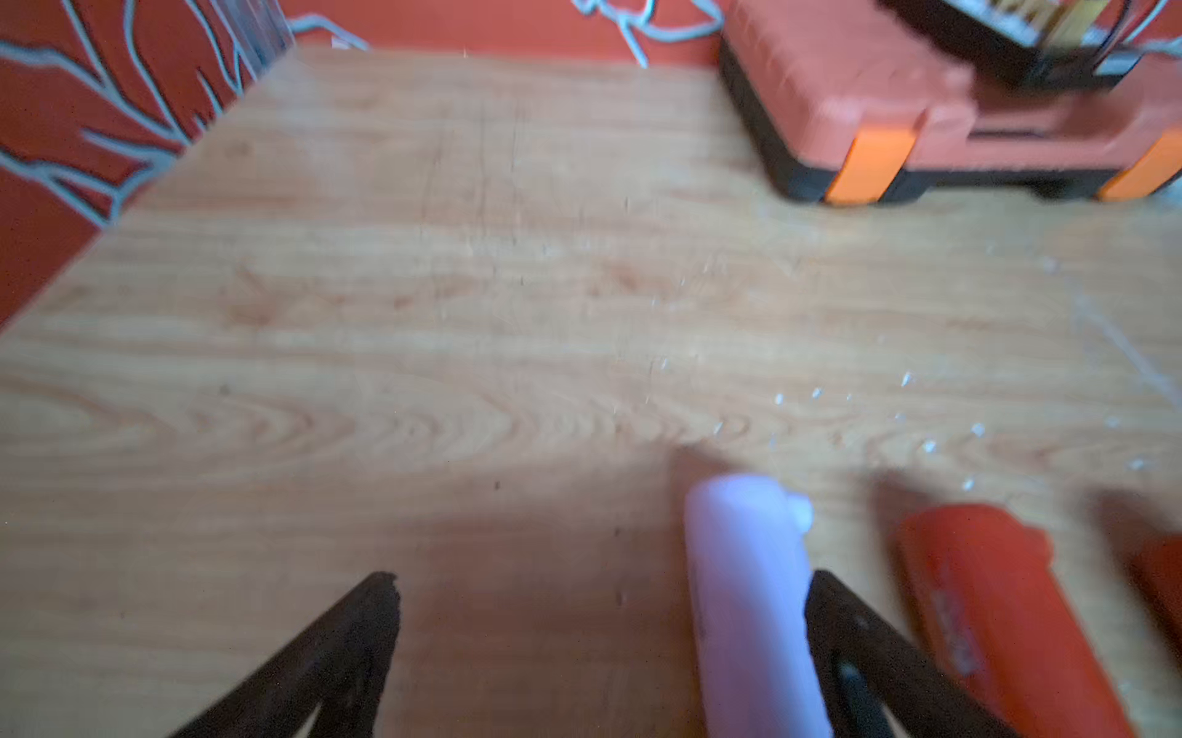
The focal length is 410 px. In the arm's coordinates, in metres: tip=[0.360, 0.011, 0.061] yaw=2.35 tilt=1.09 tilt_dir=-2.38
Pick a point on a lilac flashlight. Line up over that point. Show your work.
Lilac flashlight: at (749, 595)
Spot straight below the gripper: (594, 617)
Error right in the picture ≈ 0.045 m
Error up in the picture ≈ 0.002 m
Picture right, in the arm's axes = (cos(yaw), sin(yaw)) = (cos(2.35), sin(2.35)) = (-0.703, 0.711)
Picture up, in the arm's axes = (-sin(yaw), cos(yaw)) = (-0.711, -0.703)
Move = error right · picture right + error up · picture up = 0.045 · (-0.703, 0.711) + 0.002 · (-0.711, -0.703) = (-0.033, 0.031) m
Goal = tip + move = (0.360, 0.011) + (-0.033, 0.031) = (0.327, 0.042) m
Distance to move = √((-0.033)² + 0.031²) = 0.045 m
Lined up to begin with (within 0.02 m)? 0.045 ≥ 0.02, so no
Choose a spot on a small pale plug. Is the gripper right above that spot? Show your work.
Small pale plug: at (800, 511)
Spot straight below the gripper: (594, 617)
Error right in the picture ≈ 0.068 m
Error up in the picture ≈ 0.026 m
Picture right, in the arm's axes = (cos(yaw), sin(yaw)) = (cos(2.35), sin(2.35)) = (-0.703, 0.711)
Picture up, in the arm's axes = (-sin(yaw), cos(yaw)) = (-0.711, -0.703)
Move = error right · picture right + error up · picture up = 0.068 · (-0.703, 0.711) + 0.026 · (-0.711, -0.703) = (-0.066, 0.030) m
Goal = tip + move = (0.360, 0.011) + (-0.066, 0.030) = (0.294, 0.041) m
Distance to move = √((-0.066)² + 0.030²) = 0.072 m
Lined up (within 0.02 m)? 0.072 ≥ 0.02, so no
